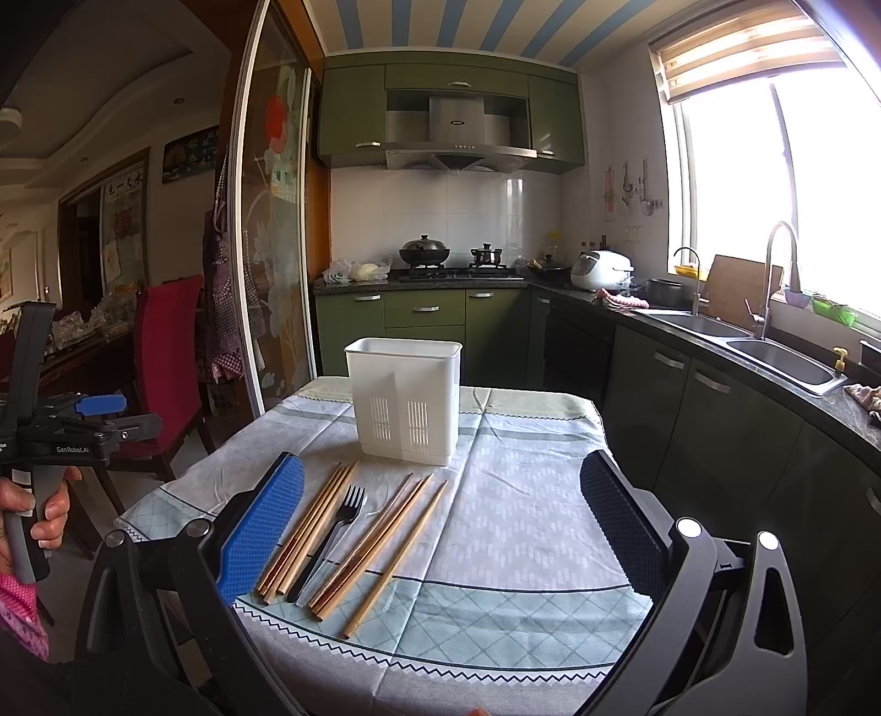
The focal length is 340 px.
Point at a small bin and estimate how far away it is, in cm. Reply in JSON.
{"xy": [405, 384], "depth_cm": 41.0}
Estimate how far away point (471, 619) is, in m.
0.225
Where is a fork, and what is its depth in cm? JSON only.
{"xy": [350, 505], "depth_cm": 36.3}
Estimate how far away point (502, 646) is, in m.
0.197
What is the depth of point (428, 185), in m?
2.181
